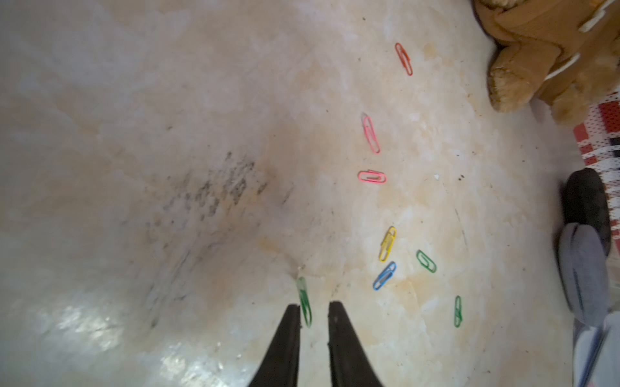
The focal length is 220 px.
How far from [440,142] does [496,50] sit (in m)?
0.161

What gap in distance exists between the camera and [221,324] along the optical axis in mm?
120

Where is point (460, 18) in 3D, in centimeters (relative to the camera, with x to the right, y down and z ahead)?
(15.7, -17.3, 23.2)

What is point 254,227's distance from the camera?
0.130 metres

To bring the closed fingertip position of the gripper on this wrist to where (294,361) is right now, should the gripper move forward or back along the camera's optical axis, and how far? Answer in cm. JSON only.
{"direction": "back", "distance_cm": 2.7}

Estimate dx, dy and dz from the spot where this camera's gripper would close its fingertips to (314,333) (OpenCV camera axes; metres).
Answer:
(0.001, 0.038, 0.049)

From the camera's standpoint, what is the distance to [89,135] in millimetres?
99

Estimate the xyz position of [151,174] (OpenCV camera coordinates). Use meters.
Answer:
(-0.081, -0.008, 0.109)

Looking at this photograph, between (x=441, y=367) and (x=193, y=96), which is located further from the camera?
(x=441, y=367)

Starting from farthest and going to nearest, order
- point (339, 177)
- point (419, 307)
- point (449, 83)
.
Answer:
1. point (449, 83)
2. point (419, 307)
3. point (339, 177)

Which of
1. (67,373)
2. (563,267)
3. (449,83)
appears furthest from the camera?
(563,267)

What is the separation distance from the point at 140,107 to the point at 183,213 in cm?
5.3

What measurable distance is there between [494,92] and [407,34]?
5.30 inches

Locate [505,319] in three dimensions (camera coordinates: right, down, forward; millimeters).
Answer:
(226, 141, 255)

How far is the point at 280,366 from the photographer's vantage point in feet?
0.205

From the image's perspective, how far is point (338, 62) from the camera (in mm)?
161

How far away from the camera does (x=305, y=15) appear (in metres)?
0.150

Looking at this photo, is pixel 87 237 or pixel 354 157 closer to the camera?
pixel 87 237

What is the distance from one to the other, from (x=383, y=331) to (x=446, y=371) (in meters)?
0.094

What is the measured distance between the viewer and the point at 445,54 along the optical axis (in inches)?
8.61

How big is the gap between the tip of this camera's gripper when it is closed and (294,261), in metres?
0.047

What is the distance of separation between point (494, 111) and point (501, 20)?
8.6cm

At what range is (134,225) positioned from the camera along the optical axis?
0.343 feet

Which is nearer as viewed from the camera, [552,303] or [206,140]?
[206,140]

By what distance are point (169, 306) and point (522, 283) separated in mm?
381

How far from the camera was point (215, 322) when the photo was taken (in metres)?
0.118

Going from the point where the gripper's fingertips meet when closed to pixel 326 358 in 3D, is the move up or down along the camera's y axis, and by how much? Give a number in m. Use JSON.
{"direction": "down", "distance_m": 0.056}
